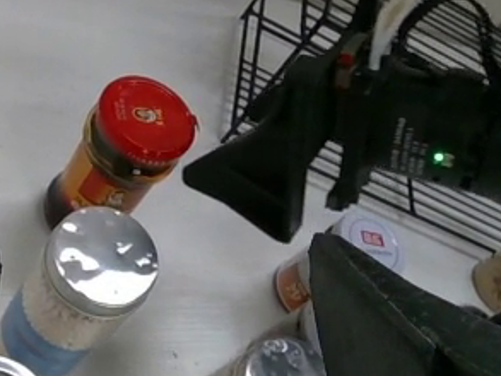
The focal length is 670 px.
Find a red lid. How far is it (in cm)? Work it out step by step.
Position in the image: (146, 120)
Edge pixels: (103, 92), (187, 148)
Apparent size = sqrt((187 - 103)^2 + (148 - 92)^2) = 101 px
Actual size: about 6.3 cm
Depth = focal length * actual size / apparent size = 670 * 6.3 / 101 = 41.8 cm
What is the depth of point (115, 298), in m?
0.33
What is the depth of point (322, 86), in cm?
30.4
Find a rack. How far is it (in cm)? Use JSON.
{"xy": [279, 36], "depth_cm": 76.7}
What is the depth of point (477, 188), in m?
0.32
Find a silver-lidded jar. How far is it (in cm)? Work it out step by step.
Position in the image: (96, 274)
Edge pixels: (37, 270), (122, 320)
Apparent size = sqrt((122 - 37)^2 + (320 - 270)^2) = 99 px
Actual size: about 5.0 cm
Depth = focal length * actual size / apparent size = 670 * 5.0 / 99 = 33.8 cm
